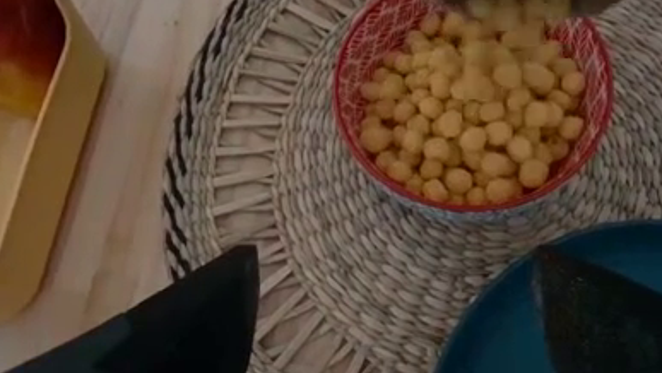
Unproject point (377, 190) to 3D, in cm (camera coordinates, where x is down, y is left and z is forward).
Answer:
(0.2, -2.5, 29.1)

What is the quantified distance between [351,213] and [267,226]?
4.5 cm

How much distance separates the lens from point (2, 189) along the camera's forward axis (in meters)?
0.33

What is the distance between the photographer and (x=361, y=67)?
10.14 inches

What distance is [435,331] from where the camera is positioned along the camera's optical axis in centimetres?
26.5

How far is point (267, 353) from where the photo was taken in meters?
0.27

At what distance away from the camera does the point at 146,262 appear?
0.993 feet

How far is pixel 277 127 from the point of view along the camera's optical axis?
1.031ft

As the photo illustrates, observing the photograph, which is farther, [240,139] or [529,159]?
[240,139]

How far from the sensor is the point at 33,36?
287 millimetres

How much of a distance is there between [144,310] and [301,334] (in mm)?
203

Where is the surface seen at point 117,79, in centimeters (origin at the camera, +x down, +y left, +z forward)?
(-6.6, 13.2, 34.6)

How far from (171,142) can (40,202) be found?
0.242ft

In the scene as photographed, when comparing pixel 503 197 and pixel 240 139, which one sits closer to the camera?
pixel 503 197

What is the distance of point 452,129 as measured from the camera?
233 millimetres

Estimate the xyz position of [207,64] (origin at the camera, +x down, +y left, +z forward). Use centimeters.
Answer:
(-7.3, 7.3, 33.2)

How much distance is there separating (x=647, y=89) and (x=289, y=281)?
0.21 m

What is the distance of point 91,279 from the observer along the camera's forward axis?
0.30 metres

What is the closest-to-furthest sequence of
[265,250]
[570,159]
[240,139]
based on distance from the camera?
[570,159] → [265,250] → [240,139]

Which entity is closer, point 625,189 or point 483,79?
point 483,79

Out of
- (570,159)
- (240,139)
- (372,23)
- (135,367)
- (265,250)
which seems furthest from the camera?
(240,139)

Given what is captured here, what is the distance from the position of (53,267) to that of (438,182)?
0.22m
